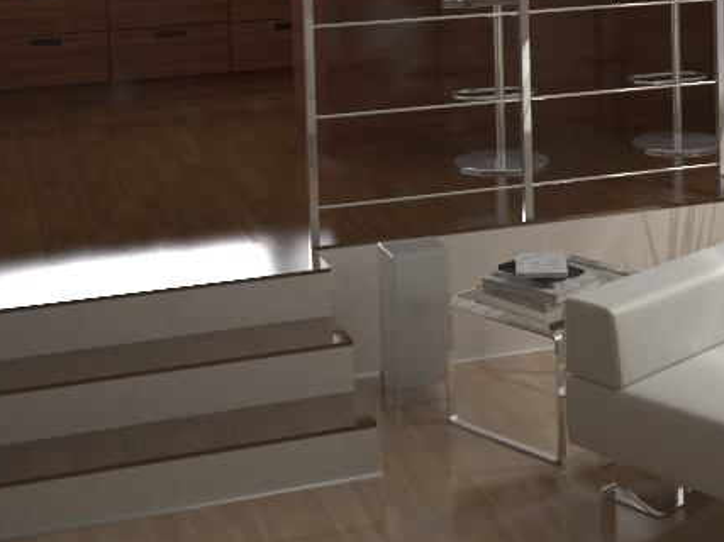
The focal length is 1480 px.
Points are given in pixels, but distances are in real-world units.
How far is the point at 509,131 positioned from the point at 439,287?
1812 millimetres

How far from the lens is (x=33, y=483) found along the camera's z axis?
4181 millimetres

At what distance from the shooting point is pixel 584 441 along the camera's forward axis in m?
4.04

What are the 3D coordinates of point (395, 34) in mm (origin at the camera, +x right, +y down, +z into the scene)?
(136, -970, 6216)

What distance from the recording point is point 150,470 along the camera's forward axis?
14.0 ft

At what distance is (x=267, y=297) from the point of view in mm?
4745

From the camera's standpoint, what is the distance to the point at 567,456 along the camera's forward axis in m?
4.49

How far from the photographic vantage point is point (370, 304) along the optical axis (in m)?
5.12

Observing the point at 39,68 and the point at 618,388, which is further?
the point at 39,68

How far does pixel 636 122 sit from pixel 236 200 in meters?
1.98

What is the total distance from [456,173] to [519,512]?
2004mm

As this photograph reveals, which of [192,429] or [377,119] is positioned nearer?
[192,429]

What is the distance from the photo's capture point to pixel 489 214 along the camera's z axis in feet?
17.4

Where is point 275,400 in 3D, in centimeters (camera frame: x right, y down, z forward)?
(-25, 36, 457)

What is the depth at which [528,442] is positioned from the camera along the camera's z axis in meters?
4.59

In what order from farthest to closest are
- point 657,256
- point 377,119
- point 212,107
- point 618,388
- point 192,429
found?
point 212,107 → point 377,119 → point 657,256 → point 192,429 → point 618,388

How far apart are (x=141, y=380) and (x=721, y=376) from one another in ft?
5.32

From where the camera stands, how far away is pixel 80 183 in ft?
19.8

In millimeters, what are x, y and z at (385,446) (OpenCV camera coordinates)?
(75, 494, 4625)

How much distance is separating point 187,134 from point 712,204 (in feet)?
8.44

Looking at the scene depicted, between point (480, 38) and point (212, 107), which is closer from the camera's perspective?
point (480, 38)

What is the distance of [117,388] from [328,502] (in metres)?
0.67

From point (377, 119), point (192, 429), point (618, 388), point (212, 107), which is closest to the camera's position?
point (618, 388)
